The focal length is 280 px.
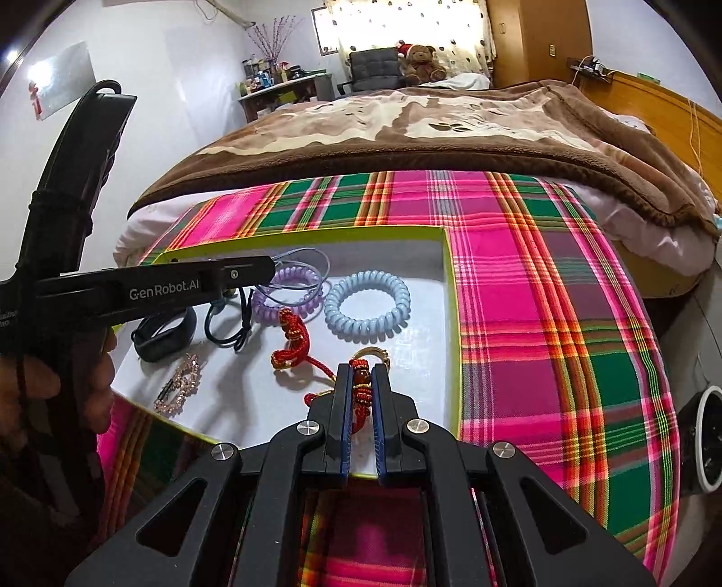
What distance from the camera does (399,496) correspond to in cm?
10.4

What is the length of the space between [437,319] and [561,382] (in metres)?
0.09

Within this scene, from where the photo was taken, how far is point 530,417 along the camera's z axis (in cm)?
11.4

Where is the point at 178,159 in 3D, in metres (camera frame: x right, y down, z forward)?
(-1.173, -0.940, 1.350)

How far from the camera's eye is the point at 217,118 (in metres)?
1.60

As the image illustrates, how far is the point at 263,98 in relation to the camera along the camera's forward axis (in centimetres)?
189.0

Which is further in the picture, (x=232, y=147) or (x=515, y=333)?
(x=232, y=147)

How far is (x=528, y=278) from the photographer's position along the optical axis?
0.17 meters

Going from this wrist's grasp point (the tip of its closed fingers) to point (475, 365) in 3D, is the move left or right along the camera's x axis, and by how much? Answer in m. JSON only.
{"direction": "right", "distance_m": 0.064}

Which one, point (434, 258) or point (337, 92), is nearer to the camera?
point (434, 258)

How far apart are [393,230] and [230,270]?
10.8 cm

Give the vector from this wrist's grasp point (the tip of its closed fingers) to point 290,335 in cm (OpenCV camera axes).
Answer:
(-3.7, -2.0, 1.4)

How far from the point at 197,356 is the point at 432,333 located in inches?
6.38

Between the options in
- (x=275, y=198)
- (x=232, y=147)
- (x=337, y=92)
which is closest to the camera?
(x=275, y=198)

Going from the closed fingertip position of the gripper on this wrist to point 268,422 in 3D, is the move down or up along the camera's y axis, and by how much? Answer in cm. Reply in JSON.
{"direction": "down", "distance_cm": 2.9}

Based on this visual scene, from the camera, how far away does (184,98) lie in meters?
1.23

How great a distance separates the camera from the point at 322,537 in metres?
0.09

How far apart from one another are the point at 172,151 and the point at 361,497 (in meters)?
1.99

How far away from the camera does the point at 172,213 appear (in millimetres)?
519

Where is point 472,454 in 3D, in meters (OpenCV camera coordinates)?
(0.033, 0.044, 0.067)

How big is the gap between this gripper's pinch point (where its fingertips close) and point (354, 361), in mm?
16

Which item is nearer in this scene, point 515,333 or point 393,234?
point 515,333

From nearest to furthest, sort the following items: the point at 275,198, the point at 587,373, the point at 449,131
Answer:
the point at 587,373 < the point at 275,198 < the point at 449,131

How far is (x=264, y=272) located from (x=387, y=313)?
0.08 m

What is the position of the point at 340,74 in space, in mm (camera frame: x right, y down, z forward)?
(-166, -2049, 1865)

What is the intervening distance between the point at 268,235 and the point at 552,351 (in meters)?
0.22

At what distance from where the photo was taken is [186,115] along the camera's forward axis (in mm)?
1300
